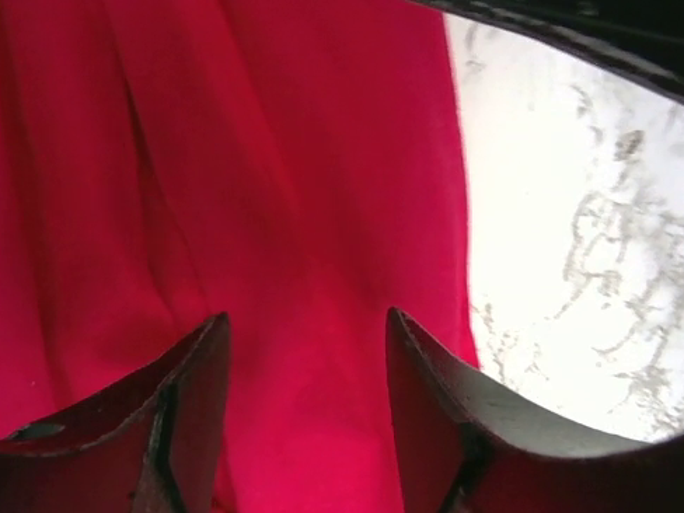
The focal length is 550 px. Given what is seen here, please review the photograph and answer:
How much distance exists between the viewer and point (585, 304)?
221 millimetres

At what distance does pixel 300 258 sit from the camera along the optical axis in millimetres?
167

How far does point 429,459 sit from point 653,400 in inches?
8.15

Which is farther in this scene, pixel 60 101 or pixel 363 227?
pixel 363 227

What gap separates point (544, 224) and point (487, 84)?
57 millimetres

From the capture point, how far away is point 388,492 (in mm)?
207

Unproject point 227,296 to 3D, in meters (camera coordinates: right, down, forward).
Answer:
(-0.034, 0.012, 0.163)

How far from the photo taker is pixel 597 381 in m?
0.239

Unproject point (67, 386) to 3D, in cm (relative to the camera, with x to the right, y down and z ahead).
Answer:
(-7.7, 3.7, 15.0)

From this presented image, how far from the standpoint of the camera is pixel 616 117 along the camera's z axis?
0.637 feet

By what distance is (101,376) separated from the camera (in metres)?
0.153

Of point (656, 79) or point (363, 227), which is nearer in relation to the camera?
point (656, 79)

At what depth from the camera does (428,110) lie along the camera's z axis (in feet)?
0.530

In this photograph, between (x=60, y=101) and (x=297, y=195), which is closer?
(x=60, y=101)

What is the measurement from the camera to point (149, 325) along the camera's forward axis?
0.510 feet

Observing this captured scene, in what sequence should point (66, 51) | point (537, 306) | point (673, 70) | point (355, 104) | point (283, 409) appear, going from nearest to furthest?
point (673, 70) → point (66, 51) → point (355, 104) → point (283, 409) → point (537, 306)

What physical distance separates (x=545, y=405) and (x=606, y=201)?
0.088 meters

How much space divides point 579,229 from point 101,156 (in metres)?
0.165

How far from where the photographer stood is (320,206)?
16.5 cm

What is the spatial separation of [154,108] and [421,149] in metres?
0.076

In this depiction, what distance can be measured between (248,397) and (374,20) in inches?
4.65

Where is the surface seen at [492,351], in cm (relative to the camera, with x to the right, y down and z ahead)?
(5.7, 3.6, 21.4)

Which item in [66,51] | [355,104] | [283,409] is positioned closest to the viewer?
[66,51]
